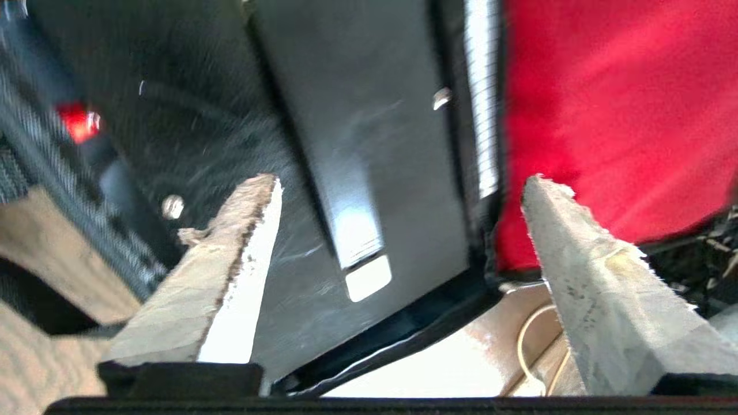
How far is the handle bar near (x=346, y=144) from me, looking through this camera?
187 millimetres
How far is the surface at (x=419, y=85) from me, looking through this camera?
189 millimetres
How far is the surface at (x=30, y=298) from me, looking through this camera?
269 millimetres
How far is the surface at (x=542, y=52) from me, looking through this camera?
186 millimetres
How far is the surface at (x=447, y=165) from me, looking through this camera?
216 millimetres
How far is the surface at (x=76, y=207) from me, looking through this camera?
146 millimetres
